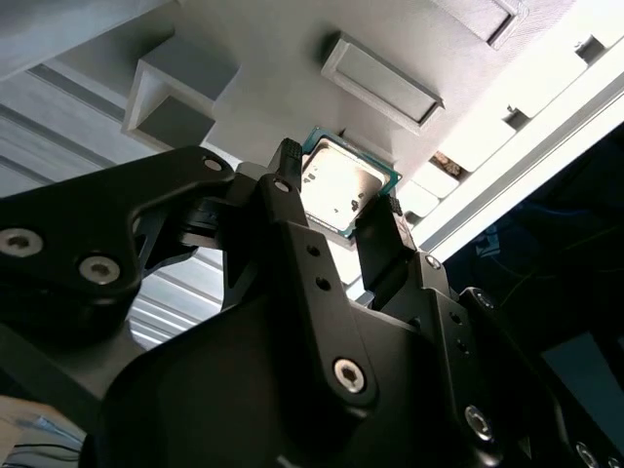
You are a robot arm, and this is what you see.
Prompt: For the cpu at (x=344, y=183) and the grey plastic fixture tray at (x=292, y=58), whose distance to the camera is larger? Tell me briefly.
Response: The farther one is the grey plastic fixture tray.

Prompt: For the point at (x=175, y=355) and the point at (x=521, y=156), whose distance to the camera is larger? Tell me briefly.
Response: The farther one is the point at (x=521, y=156).

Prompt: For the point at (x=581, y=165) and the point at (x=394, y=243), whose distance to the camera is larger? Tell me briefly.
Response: The farther one is the point at (x=581, y=165).

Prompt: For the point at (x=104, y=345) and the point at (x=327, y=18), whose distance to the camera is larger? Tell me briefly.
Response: The farther one is the point at (x=327, y=18).

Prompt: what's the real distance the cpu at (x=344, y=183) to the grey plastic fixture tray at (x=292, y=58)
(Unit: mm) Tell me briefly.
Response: They're about 73 mm apart.

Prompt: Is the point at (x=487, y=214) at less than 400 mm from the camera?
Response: Yes

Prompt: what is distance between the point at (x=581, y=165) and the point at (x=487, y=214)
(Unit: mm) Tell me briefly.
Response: Around 1067 mm.

